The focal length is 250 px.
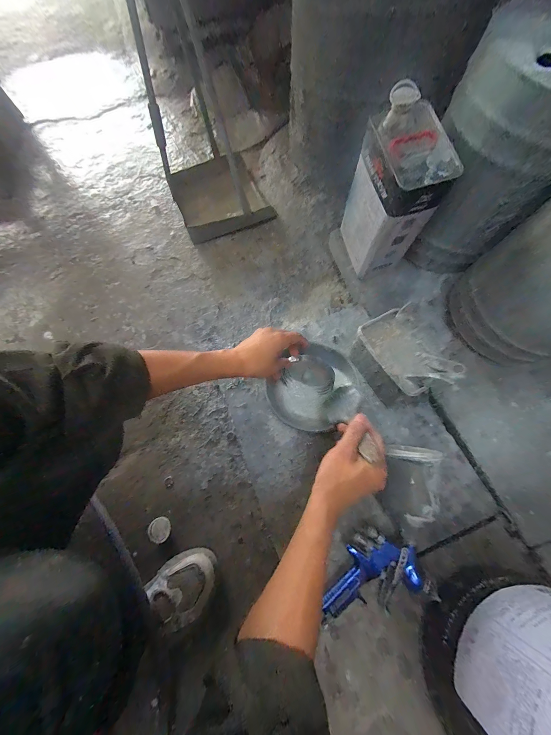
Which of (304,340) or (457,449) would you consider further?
(457,449)

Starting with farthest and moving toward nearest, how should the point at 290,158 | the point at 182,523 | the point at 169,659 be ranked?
the point at 290,158 > the point at 182,523 > the point at 169,659

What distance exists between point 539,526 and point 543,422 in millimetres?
194

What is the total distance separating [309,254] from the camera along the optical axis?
0.747 m

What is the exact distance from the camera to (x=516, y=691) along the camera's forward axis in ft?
0.790

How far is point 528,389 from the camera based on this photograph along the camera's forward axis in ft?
1.735

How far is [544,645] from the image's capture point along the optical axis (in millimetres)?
249

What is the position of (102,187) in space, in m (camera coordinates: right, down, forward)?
(-0.599, -0.624, 0.875)

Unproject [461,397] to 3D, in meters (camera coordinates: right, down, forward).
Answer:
(0.392, 0.064, 0.533)

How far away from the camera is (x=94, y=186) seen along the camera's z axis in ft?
2.858

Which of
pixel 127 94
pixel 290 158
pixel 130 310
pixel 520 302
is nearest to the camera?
pixel 520 302

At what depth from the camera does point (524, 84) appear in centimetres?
32.5

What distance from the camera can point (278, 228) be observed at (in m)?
0.771

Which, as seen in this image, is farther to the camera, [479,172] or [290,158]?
[290,158]

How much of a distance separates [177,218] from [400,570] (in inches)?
40.41

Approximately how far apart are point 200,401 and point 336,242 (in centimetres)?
55.3

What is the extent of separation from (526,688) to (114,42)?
234.8 cm

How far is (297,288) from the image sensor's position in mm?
722

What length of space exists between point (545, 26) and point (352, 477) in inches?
25.78

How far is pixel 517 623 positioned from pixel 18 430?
563 millimetres

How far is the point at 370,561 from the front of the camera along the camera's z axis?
1.300 ft

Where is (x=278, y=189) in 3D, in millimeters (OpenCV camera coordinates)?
(9, -567, 803)

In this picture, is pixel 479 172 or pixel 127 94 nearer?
pixel 479 172
